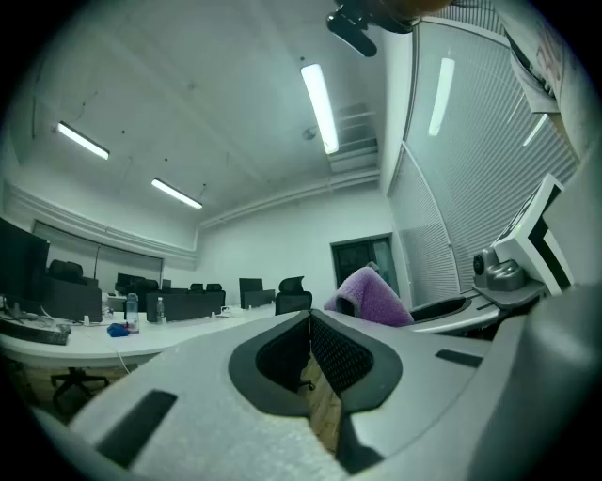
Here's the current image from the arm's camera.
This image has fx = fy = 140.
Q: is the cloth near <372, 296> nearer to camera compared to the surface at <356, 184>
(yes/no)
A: Yes
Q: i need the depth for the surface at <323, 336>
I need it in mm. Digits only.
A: 90
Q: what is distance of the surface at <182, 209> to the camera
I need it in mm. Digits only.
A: 3186
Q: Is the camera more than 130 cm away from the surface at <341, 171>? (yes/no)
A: Yes
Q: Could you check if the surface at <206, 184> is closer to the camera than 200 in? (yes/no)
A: Yes
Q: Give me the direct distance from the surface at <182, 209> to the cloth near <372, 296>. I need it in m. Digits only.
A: 4.740
